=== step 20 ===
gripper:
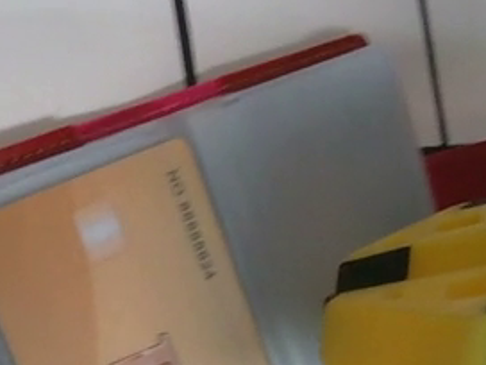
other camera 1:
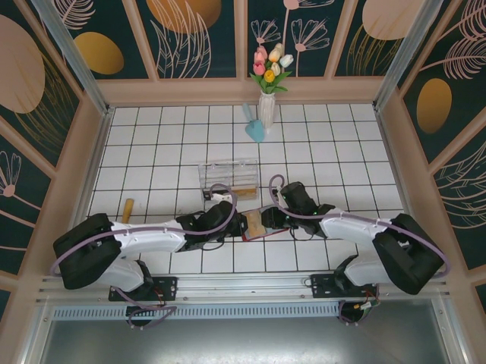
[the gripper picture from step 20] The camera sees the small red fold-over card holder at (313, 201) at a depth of 178 mm.
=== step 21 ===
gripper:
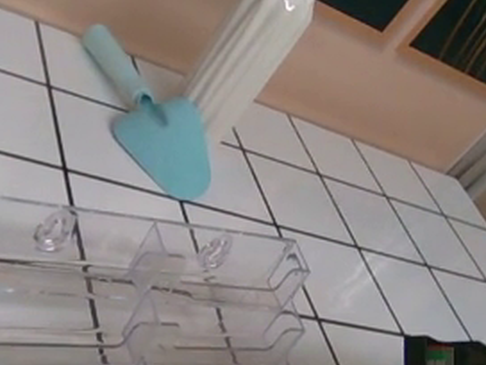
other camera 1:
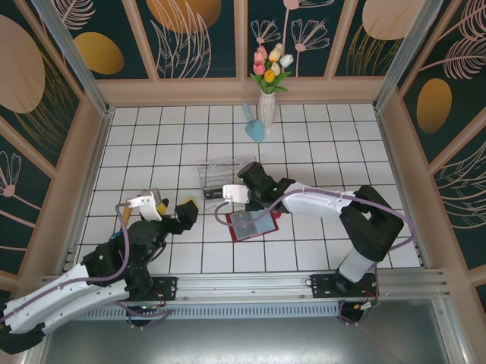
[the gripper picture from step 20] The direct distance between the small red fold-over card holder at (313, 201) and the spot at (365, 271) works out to 26 mm.
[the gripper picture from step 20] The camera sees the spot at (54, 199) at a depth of 131 mm.
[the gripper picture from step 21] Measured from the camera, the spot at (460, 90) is 922 mm away.
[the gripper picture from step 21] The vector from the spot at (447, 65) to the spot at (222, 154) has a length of 367 mm.
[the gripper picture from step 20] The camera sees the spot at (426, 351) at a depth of 117 mm.
